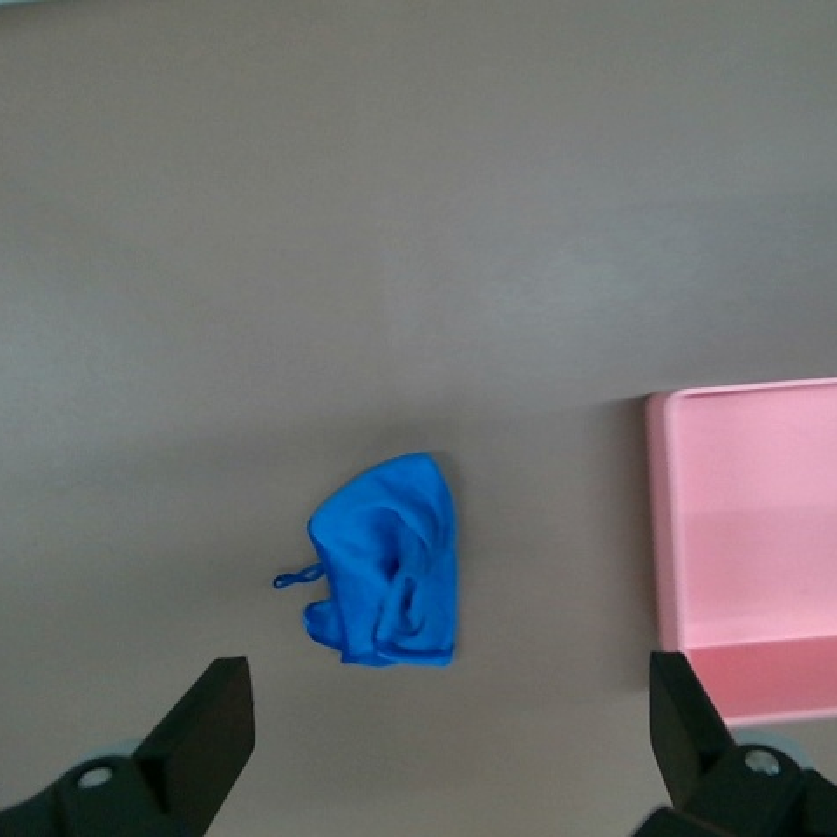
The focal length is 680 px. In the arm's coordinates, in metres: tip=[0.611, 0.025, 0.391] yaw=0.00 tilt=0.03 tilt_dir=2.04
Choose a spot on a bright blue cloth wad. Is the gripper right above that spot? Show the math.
Bright blue cloth wad: pixel (384, 532)
Spot straight below the gripper: (485, 450)
Gap right in the picture ~ -0.082 m
Gap up in the picture ~ -0.063 m
Picture right, in the arm's axes = (cos(yaw), sin(yaw)) = (cos(0.00), sin(0.00)) = (1.000, 0.000)
Picture up, in the arm's axes = (-sin(yaw), cos(yaw)) = (0.000, 1.000)
Move = gap right * picture right + gap up * picture up = -0.082 * (1.000, 0.000) + (-0.063) * (0.000, 1.000) = (-0.082, -0.063) m
Goal = tip + move = (0.611, 0.025) + (-0.082, -0.063) = (0.529, -0.038) m
Distance to move = sqrt((-0.082)**2 + (-0.063)**2) = 0.103 m
Lined up (within 0.02 m)? 0.103 >= 0.02, so no
